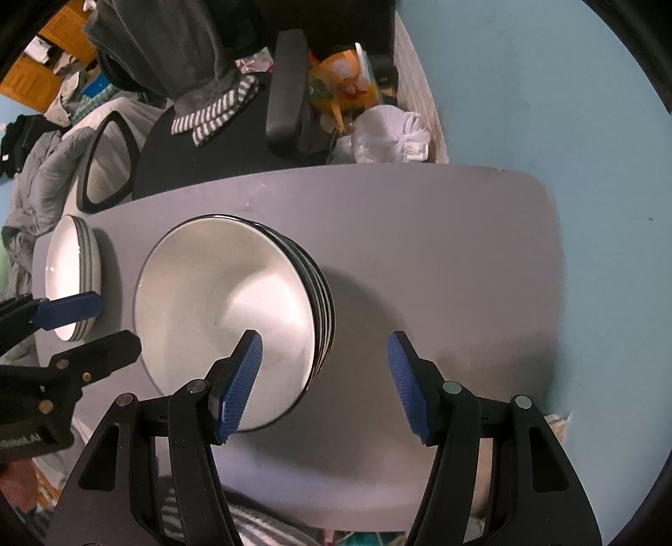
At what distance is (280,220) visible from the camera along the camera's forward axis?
0.206 m

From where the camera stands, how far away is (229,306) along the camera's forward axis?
0.163 m

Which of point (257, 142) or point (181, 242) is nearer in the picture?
point (181, 242)

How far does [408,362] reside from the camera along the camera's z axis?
0.090m

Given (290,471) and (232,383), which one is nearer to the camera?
(232,383)

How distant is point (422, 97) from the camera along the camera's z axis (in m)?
0.523

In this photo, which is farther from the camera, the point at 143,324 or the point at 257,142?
the point at 257,142

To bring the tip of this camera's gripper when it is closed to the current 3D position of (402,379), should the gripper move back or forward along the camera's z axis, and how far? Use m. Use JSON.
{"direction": "back", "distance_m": 0.034}

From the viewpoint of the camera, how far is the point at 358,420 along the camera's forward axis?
7.38 inches

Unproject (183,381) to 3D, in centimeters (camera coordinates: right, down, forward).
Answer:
(-8.4, 6.5, 12.7)

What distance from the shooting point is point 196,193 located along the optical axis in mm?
223

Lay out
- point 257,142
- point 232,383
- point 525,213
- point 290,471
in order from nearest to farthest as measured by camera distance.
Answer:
point 232,383 → point 525,213 → point 290,471 → point 257,142

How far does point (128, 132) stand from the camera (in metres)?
0.477

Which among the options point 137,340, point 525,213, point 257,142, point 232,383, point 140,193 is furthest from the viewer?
point 140,193

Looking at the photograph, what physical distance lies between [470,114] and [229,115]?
0.466 m

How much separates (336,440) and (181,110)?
720mm

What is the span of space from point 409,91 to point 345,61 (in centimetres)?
22.4

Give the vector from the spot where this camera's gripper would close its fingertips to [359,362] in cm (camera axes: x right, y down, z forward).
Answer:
(2.5, 3.3, 6.1)

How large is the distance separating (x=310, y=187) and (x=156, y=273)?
0.439 feet

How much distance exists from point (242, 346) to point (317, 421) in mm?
138

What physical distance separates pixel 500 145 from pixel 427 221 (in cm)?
19.1

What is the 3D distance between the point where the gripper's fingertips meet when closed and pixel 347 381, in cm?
8.1

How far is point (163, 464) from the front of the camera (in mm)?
220

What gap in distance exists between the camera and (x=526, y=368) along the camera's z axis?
164mm

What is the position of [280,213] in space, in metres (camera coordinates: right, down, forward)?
(-0.036, -0.047, 0.207)

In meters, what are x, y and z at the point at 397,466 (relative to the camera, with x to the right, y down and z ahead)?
(0.065, 0.175, 0.178)

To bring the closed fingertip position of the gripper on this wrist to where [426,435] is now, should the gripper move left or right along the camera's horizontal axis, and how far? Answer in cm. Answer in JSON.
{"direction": "right", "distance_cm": 2.9}
